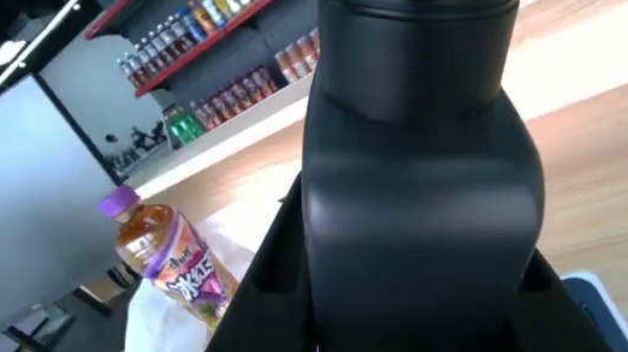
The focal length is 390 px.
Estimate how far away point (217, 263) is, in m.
0.365
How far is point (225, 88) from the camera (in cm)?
175.1
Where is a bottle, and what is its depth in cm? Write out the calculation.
Pixel: (161, 248)
Endpoints: (147, 278), (191, 224)
Apparent size = sqrt((191 - 147)^2 + (278 - 224)^2) = 70 px
Actual size ≈ 5.6 cm
Depth = focal length * actual size / apparent size = 390 * 5.6 / 70 = 31.2 cm
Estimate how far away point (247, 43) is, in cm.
176.0
